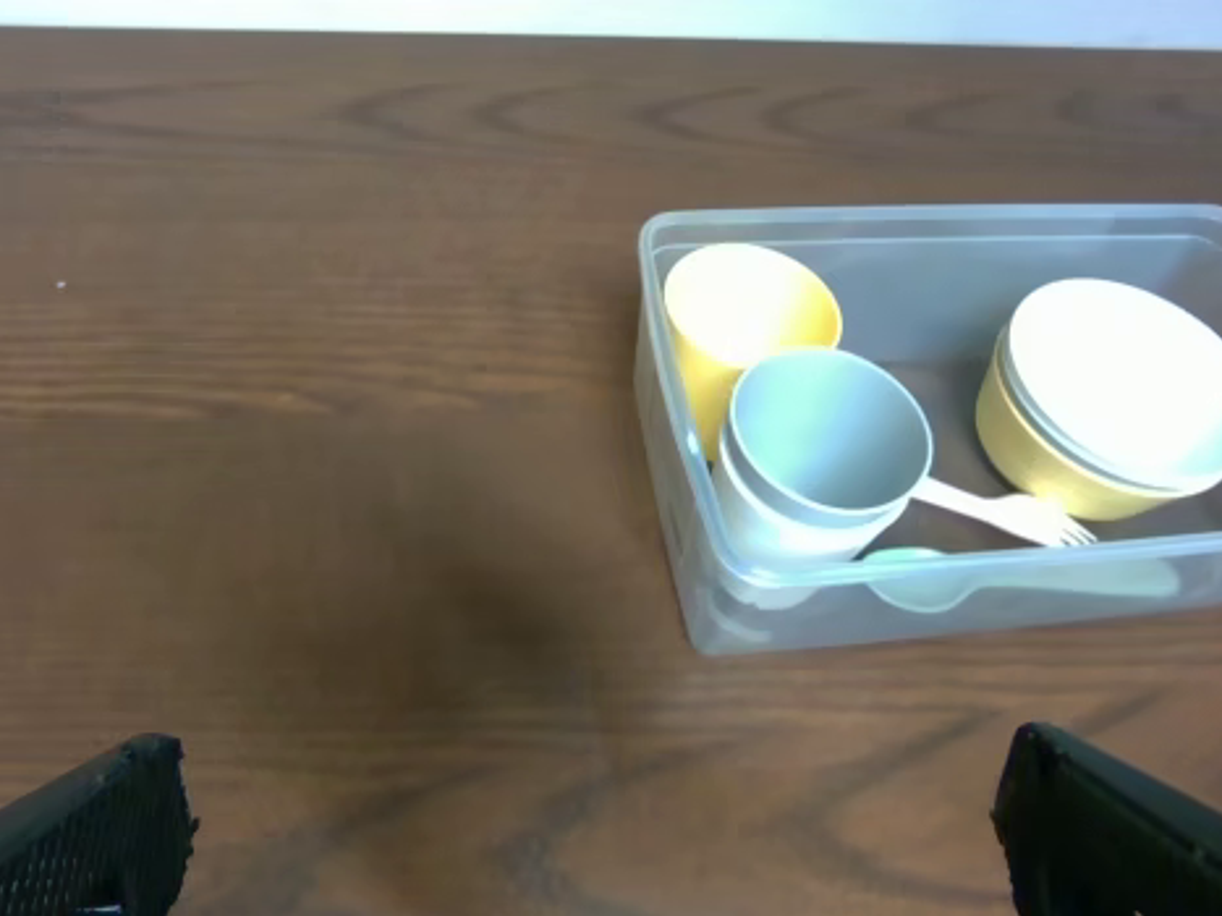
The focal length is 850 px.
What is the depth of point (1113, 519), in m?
0.416
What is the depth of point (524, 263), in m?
0.498
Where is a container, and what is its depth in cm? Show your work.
Location: (927, 270)
Edges: (1009, 208), (1037, 624)
Size in pixels = sqrt((1037 - 1009)**2 + (624 - 208)**2) = 417 px
Physical size ~ 19.8 cm
Depth = focal length * physical size / size in pixels = 850 * 19.8 / 417 = 40.4 cm
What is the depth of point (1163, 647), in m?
0.393
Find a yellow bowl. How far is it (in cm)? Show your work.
Location: (1097, 498)
Edges: (980, 394), (1129, 514)
Size in pixels = sqrt((1129 - 980)**2 + (514 - 394)**2) = 191 px
Physical size ~ 8.7 cm
Depth = focal length * physical size / size in pixels = 850 * 8.7 / 191 = 38.7 cm
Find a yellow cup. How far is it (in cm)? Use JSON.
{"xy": [747, 302], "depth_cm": 39.8}
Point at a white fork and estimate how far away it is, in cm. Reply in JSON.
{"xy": [1021, 514], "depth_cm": 41.3}
